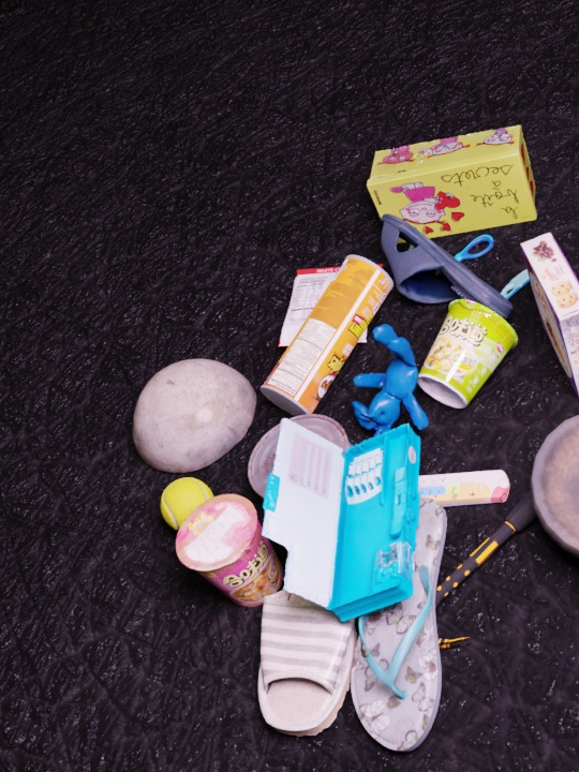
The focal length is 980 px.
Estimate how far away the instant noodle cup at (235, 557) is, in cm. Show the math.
Opposite edges: (188, 515), (282, 583)
Actual span parallel to the image plane ≈ 13.1 cm
Span in pixels = √((282 - 188)² + (583 - 515)²) = 116 px
Depth = focal length · actual span / span in pixels = 980 · 13.1 / 116 = 110.7 cm
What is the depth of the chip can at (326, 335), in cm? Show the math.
Opposite edges: (377, 264), (281, 409)
Actual span parallel to the image plane ≈ 22.9 cm
Span in pixels = √((377 - 281)² + (409 - 264)²) = 174 px
Depth = focal length · actual span / span in pixels = 980 · 22.9 / 174 = 129.0 cm
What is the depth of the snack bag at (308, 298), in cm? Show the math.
Opposite edges: (336, 266), (279, 347)
Actual span parallel to the image plane ≈ 13.9 cm
Span in pixels = √((336 - 279)² + (347 - 266)²) = 99 px
Depth = focal length · actual span / span in pixels = 980 · 13.9 / 99 = 137.6 cm
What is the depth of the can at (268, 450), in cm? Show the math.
Opposite edges: (247, 477), (341, 425)
Actual span parallel to the image plane ≈ 13.2 cm
Span in pixels = √((341 - 247)² + (477 - 425)²) = 107 px
Depth = focal length · actual span / span in pixels = 980 · 13.2 / 107 = 120.9 cm
